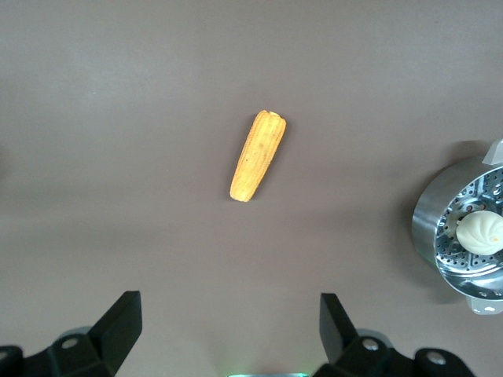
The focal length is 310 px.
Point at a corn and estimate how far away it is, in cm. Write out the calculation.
Pixel: (268, 129)
Endpoints: (237, 199), (275, 113)
Span in the image = √((275 − 237)² + (199 − 113)²) = 94 px
Real span ≈ 15.4 cm
Distance from the camera = focal length × real span ÷ span in the image = 310 × 15.4 ÷ 94 = 50.8 cm
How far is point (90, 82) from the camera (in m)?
0.500
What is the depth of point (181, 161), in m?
0.535
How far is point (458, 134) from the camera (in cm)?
51.8
